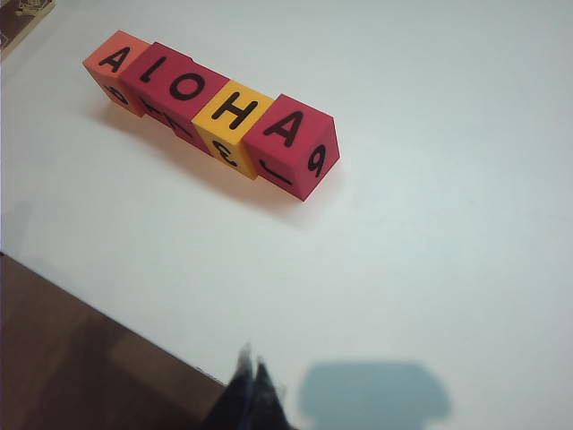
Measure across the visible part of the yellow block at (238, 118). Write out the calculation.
Real span ≈ 6.7 cm
Opposite edges: (218, 159), (253, 89)
Apparent span = √((253 - 218)² + (159 - 89)²) = 78 px
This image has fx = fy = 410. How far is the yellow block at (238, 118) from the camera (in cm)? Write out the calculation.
Depth = focal length · real span / apparent span = 410 · 6.7 / 78 = 35.2 cm
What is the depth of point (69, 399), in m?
1.073
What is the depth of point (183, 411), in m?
0.995
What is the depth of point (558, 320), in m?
0.251
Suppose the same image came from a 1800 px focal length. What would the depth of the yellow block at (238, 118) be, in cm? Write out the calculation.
Depth = focal length · real span / apparent span = 1800 · 6.7 / 78 = 154.6 cm
